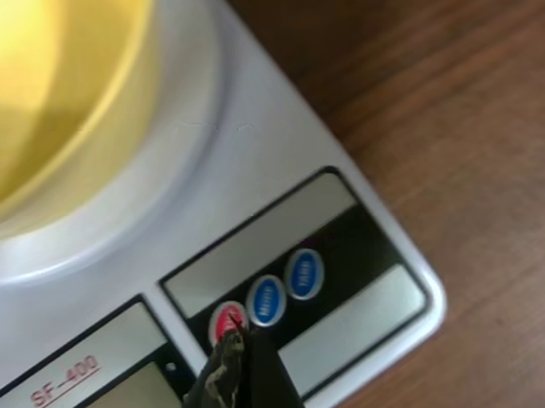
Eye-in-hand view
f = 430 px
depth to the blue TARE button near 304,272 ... 13.6 cm
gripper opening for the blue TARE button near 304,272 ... 1.2 cm
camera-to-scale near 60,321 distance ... 13.5 cm
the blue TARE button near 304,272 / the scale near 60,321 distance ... 7.8 cm
